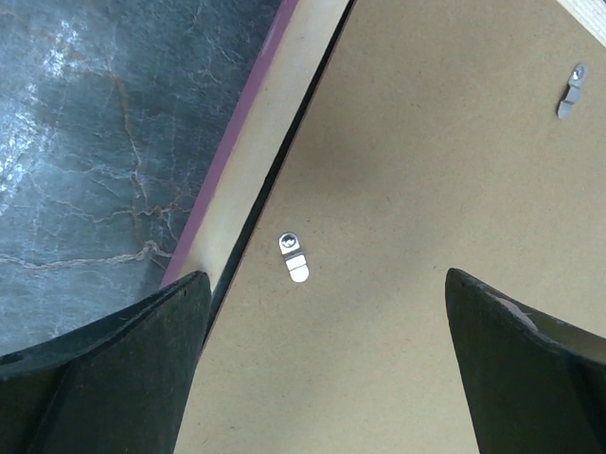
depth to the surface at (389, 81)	15.2 cm.
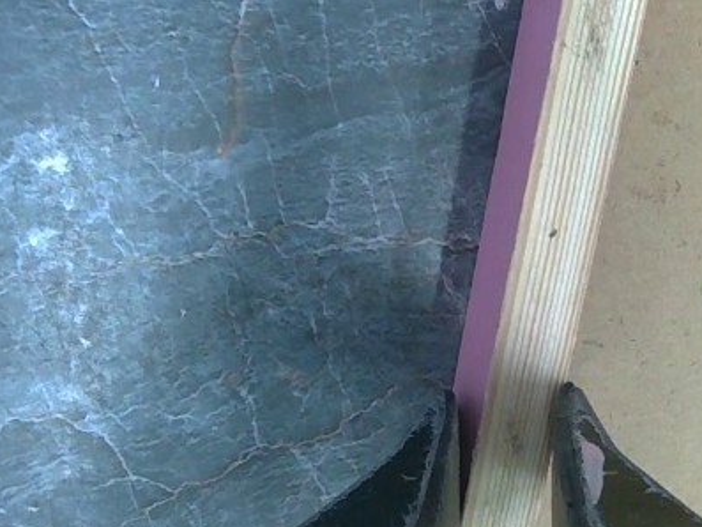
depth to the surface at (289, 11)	13.7 cm.
